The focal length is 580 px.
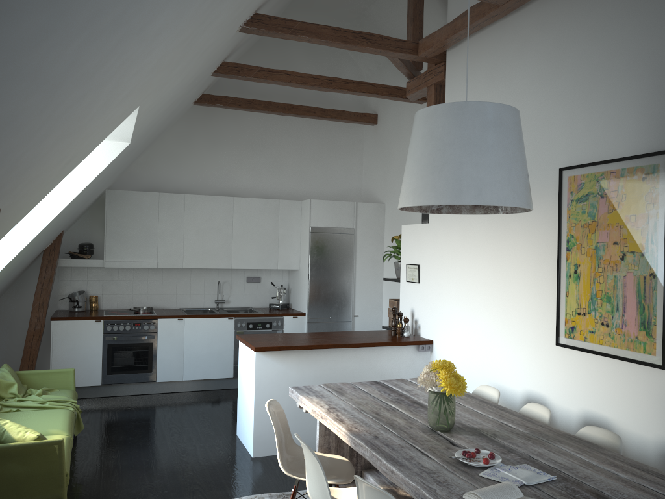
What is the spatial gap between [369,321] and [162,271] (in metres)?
2.77

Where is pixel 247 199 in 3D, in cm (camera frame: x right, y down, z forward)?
(-108, -63, 731)

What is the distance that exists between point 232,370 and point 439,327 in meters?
2.91

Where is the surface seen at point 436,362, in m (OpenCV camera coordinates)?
(0.55, 0.60, 3.04)

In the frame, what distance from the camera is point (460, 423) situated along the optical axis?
3.18 m

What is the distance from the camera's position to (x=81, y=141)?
2907 millimetres

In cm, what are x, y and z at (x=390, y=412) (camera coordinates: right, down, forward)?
(34, 95, 337)

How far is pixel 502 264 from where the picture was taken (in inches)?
173

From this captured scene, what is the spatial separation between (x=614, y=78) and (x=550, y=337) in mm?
1704

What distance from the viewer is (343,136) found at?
27.2 feet

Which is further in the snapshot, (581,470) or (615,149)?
(615,149)

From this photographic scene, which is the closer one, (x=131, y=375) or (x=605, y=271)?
(x=605, y=271)

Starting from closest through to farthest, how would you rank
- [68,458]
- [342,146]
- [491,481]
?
[491,481], [68,458], [342,146]

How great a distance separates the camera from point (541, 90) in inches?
160

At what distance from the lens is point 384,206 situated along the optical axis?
7.70 meters

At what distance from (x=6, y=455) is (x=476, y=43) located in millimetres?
4428

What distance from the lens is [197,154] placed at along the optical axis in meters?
7.53

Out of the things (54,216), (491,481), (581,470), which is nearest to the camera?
(491,481)

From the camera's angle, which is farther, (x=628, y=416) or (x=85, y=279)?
(x=85, y=279)

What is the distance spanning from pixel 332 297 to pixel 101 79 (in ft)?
17.8

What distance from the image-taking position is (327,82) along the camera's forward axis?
630 centimetres

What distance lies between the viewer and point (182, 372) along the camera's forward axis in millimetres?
6757

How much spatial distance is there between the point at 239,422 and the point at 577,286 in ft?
10.4
